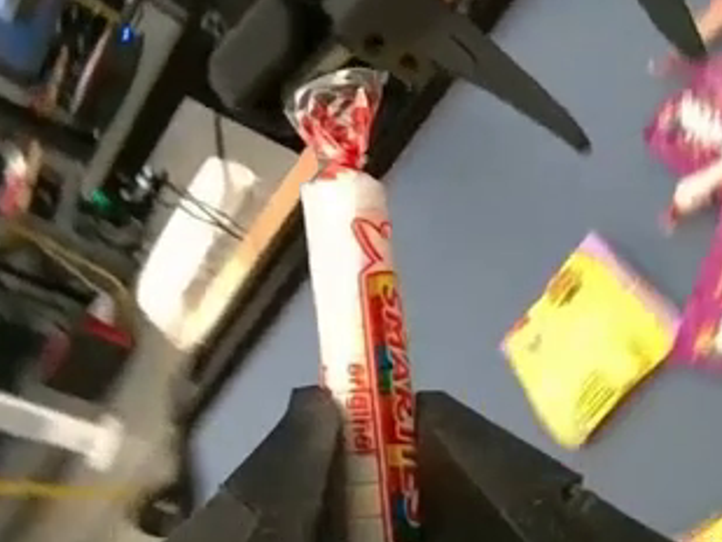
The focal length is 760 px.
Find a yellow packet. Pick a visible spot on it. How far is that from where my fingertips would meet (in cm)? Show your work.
Where the fingertips would meet: pixel (393, 425), depth: about 11.0 cm
Yellow packet: pixel (589, 339), depth: about 35.5 cm
Ahead = object depth - fingertip depth = 35.5 - 11.0 = 24.5 cm
Right of the fingertips: about 11.5 cm
Down from the fingertips: about 0.3 cm
Straight-line distance = sqrt(ahead^2 + right^2 + down^2) = sqrt(24.5^2 + 11.5^2 + 0.3^2) = 27.1 cm
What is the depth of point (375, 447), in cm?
10.2
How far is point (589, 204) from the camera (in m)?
0.405
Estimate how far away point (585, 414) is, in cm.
34.7
